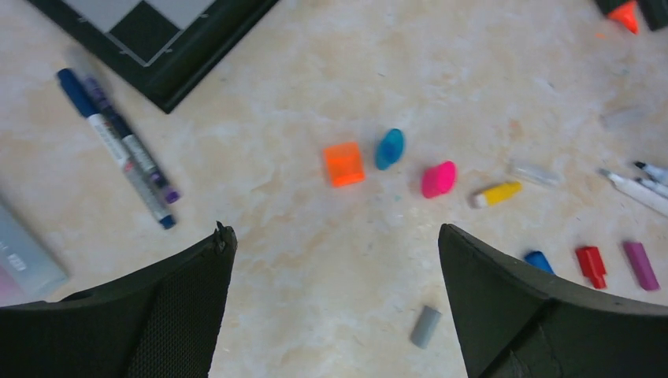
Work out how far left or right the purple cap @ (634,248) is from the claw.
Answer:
The left/right displacement of the purple cap @ (634,248) relative to the tool tip is 24.9 centimeters to the right.
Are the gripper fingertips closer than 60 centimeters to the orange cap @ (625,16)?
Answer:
Yes
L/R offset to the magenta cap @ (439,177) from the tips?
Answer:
The left/right gap between the gripper fingers and the magenta cap @ (439,177) measures 7.3 centimeters to the right.
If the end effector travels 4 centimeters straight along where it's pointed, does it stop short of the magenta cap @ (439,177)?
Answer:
Yes
